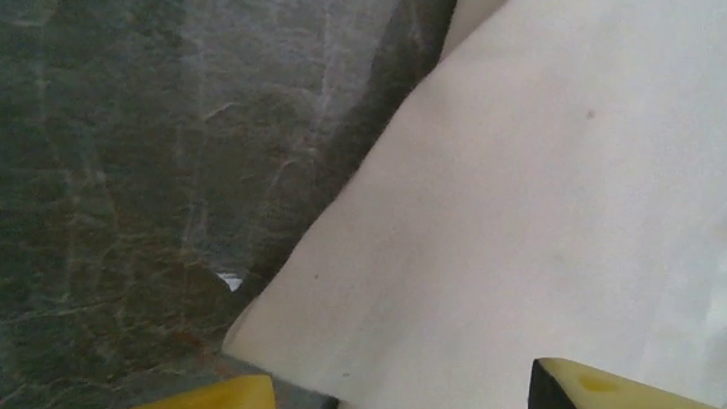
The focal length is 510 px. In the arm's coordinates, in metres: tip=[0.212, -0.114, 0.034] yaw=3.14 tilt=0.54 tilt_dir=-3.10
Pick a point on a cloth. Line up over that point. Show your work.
Cloth: pixel (587, 196)
Going straight down, the gripper lands at: (350, 322)
Error right in the image ~ 0.069 m
Error up in the image ~ 0.015 m
Image right, in the arm's axes = (cos(yaw), sin(yaw)) = (cos(3.14), sin(3.14)) = (-1.000, 0.002)
Image up, in the arm's axes = (-sin(yaw), cos(yaw)) = (-0.002, -1.000)
Move = error right * image right + error up * image up = 0.069 * (-1.000, 0.002) + 0.015 * (-0.002, -1.000) = (-0.069, -0.015) m
New position = tip + move = (0.212, -0.114) + (-0.069, -0.015) = (0.143, -0.129) m
Length of the move = sqrt((-0.069)**2 + (-0.015)**2) = 0.071 m
Lined up to begin with (within 0.02 m)? 0.071 >= 0.02, so no
